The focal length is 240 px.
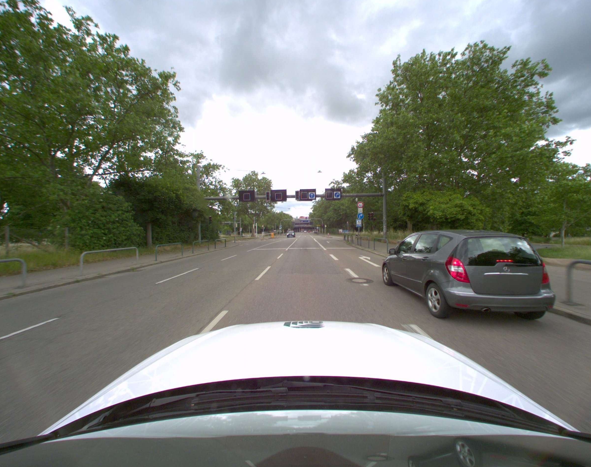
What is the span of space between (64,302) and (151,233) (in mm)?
15172

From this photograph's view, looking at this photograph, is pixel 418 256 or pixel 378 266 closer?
pixel 418 256

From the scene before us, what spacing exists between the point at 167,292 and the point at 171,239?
19.0m

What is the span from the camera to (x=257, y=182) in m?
57.2

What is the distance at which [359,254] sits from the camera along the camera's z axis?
15220 mm

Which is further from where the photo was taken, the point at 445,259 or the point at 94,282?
the point at 94,282

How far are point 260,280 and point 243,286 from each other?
76 centimetres

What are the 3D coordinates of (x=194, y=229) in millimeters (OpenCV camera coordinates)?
(-10979, -411, 26356)

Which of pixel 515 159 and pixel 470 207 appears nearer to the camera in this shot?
pixel 470 207

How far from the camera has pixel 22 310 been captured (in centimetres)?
524

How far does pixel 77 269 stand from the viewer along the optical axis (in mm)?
10849

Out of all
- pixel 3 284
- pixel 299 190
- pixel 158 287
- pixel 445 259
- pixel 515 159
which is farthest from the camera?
pixel 299 190

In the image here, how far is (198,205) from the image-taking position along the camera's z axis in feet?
76.1

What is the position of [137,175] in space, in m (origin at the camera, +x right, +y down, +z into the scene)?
(-12.35, -4.48, 19.02)

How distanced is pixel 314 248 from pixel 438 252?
1640 centimetres

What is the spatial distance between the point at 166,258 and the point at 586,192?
4637 cm

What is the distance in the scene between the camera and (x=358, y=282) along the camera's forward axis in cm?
696

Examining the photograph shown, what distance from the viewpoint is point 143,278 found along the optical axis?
864 centimetres

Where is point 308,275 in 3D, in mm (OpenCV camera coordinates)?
(459, 1416, 8237)

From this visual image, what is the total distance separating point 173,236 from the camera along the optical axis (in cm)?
2320

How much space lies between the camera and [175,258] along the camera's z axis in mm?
15122

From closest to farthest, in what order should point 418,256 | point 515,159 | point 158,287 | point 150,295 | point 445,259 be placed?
1. point 445,259
2. point 418,256
3. point 150,295
4. point 158,287
5. point 515,159

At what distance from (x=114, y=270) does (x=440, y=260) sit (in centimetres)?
1197
